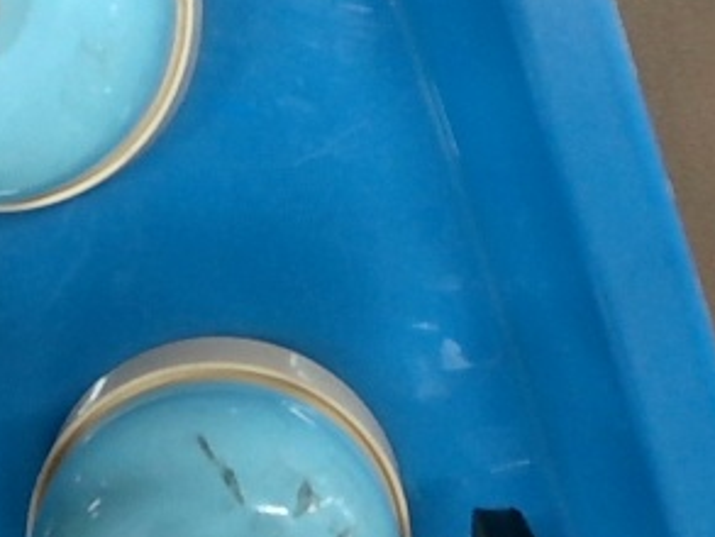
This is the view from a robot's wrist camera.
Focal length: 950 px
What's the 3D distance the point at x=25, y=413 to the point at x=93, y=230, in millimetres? Approximately 36 millimetres
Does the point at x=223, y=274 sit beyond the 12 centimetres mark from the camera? Yes
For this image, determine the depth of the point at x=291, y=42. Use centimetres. Approximately 15.7 centimetres
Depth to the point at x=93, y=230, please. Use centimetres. Approximately 16.2 centimetres
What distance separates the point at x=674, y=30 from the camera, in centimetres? Approximately 16.5 centimetres
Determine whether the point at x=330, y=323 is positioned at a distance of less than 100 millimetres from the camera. No
